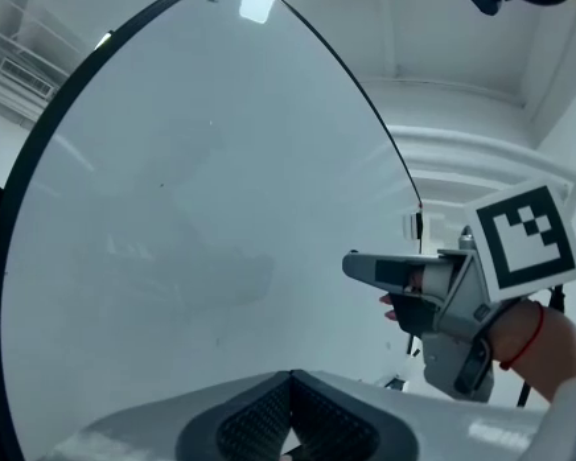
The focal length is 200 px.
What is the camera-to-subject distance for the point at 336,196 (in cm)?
36.3

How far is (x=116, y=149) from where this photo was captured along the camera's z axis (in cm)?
13.6

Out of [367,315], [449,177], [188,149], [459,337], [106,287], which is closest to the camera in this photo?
[459,337]

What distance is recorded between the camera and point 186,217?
0.573 feet

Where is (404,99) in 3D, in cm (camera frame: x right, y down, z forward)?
(103.6, -121.1, 155.1)

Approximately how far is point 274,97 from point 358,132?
282 mm

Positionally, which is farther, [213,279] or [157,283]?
[213,279]

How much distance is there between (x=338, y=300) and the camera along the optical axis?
341 mm

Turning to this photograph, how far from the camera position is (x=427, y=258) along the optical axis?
0.133 m

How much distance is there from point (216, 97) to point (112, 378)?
300mm

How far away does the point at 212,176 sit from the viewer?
7.78 inches

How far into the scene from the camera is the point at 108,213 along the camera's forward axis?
128mm

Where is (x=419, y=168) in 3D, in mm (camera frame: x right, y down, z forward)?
(832, -421, 1156)

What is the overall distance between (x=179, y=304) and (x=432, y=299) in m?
0.213

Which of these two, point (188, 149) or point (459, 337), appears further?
point (188, 149)

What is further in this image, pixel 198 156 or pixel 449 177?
pixel 449 177

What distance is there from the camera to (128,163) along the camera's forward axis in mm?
142

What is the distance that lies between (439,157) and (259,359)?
141.2cm

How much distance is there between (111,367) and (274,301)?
184 mm

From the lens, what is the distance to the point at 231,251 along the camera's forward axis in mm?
203

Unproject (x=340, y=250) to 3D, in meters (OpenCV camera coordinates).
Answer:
(0.095, 0.035, 0.356)

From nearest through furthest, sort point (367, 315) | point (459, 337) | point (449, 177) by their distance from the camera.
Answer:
point (459, 337) < point (367, 315) < point (449, 177)

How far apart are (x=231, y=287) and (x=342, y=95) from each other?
1.625 ft
